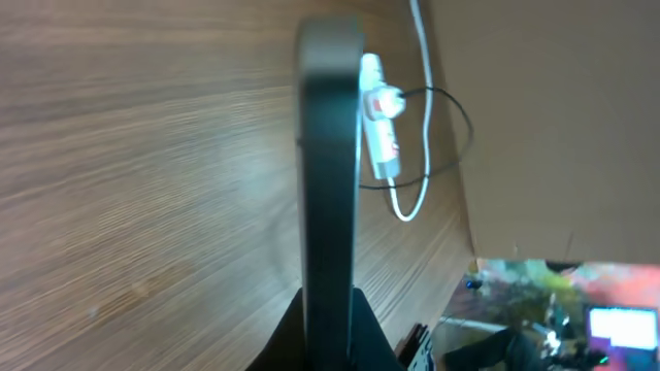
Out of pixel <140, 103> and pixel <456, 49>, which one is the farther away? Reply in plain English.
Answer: Of pixel <140, 103> and pixel <456, 49>, the more remote from the camera is pixel <456, 49>.
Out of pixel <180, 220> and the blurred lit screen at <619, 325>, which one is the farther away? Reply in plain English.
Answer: Of pixel <180, 220> and the blurred lit screen at <619, 325>, the more remote from the camera is the blurred lit screen at <619, 325>.
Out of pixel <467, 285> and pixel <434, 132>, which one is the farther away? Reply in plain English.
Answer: Of pixel <467, 285> and pixel <434, 132>, the more remote from the camera is pixel <467, 285>.
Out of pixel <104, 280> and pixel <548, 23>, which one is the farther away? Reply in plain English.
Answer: Of pixel <104, 280> and pixel <548, 23>, the more remote from the camera is pixel <548, 23>.
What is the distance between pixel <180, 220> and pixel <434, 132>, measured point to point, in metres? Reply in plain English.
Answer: Pixel <180, 220> and pixel <434, 132> sit about 0.630 meters from each other.
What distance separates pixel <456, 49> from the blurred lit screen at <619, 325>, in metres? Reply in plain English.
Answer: Measured in 3D, the distance from pixel <456, 49> to the blurred lit screen at <619, 325> is 2.152 meters.
